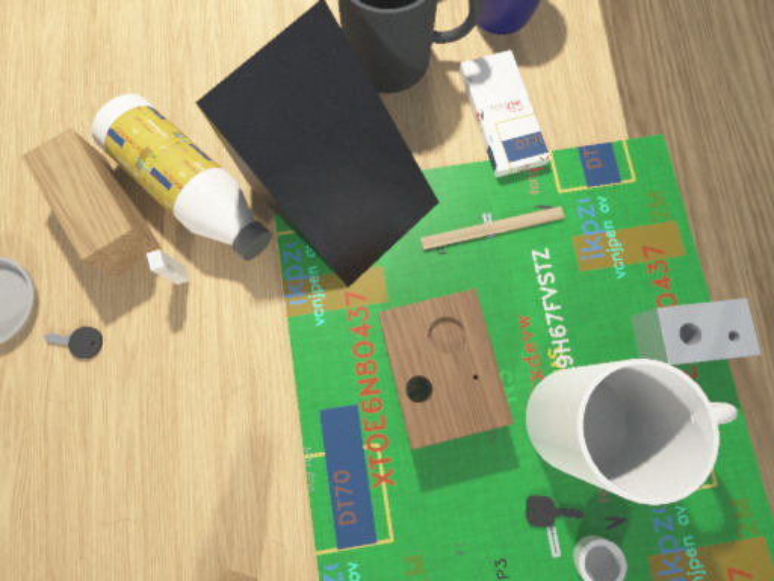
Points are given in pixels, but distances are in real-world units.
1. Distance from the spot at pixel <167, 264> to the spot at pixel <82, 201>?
roughly 7.8 cm
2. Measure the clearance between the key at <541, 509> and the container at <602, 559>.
roughly 1.3 cm
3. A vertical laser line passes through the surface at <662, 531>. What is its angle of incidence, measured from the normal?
roughly 0 deg
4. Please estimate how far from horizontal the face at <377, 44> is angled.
roughly 90 deg
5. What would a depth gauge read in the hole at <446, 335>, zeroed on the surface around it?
roughly 0.4 cm
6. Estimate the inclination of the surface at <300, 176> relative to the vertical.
roughly 43 deg
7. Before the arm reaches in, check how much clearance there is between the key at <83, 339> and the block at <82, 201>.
roughly 4.5 cm
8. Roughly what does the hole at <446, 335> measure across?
roughly 2.8 cm
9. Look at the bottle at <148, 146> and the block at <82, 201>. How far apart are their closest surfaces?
roughly 0.5 cm
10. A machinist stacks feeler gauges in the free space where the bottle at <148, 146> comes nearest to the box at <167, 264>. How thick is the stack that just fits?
roughly 2.5 cm
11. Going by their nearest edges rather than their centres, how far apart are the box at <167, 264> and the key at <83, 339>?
roughly 7.2 cm
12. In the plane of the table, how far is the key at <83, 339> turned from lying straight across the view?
roughly 10 deg
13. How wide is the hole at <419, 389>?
roughly 2.0 cm
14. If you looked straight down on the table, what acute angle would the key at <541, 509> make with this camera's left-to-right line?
roughly 5 deg
